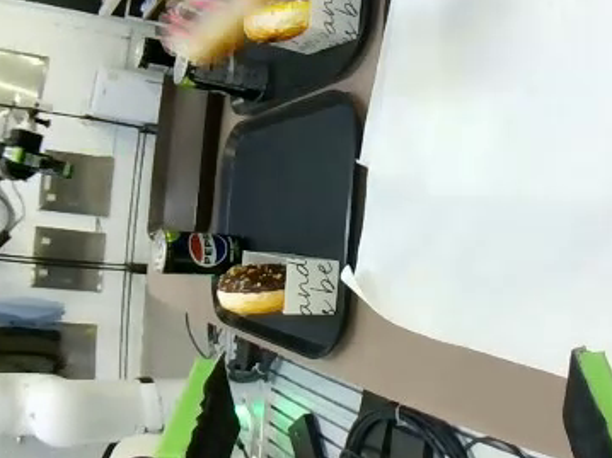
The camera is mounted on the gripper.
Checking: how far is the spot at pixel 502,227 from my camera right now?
0.389 m.
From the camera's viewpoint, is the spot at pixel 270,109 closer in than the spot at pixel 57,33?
Yes.
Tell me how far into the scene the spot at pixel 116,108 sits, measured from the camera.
3.176 m.
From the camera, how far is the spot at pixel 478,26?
0.414 m.
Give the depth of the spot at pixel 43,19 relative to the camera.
3.148 m.
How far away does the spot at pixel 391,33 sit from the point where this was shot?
0.497 m.
